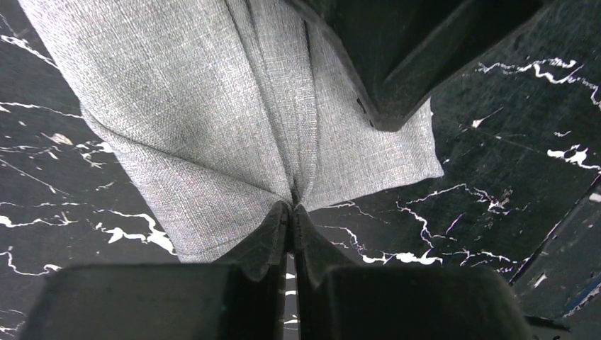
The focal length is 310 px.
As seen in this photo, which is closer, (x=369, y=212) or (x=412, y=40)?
(x=412, y=40)

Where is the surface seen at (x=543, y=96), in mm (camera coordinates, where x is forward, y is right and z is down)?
(163, 134, -41)

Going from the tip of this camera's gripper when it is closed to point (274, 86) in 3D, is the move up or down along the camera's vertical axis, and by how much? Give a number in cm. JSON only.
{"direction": "up", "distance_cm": 5.8}

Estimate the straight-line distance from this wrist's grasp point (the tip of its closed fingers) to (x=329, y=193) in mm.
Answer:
30

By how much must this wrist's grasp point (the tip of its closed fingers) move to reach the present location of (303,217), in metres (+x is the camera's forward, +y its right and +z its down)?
(-0.027, 0.006, 0.000)

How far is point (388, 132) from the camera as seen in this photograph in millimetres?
147

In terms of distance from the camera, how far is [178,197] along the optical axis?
0.496 ft

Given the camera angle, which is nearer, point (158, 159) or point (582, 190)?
point (158, 159)

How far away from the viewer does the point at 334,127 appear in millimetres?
155

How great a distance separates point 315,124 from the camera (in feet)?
0.50

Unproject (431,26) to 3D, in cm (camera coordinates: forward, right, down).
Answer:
(10.0, 4.5, -4.8)

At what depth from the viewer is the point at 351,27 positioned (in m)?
0.10

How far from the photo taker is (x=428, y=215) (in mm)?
193

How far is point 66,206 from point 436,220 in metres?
0.22

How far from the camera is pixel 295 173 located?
161 millimetres

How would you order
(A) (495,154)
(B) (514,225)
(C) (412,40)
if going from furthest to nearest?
(B) (514,225)
(A) (495,154)
(C) (412,40)

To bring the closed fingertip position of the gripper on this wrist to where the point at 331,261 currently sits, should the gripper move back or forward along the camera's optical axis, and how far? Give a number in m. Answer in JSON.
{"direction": "back", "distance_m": 0.069}

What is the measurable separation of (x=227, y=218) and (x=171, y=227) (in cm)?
3.0

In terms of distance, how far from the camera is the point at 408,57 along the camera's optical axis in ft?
0.36

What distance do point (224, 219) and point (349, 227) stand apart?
0.260 ft

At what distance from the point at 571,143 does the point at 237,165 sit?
19.2cm

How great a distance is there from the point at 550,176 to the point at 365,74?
15.6 cm

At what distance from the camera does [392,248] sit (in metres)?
0.20

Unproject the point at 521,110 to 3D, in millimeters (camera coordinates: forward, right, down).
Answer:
(165, 124, -34)

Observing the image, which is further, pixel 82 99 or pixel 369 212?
pixel 369 212

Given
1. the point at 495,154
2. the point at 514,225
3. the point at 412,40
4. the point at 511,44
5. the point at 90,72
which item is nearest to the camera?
the point at 412,40

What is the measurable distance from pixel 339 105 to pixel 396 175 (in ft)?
0.16
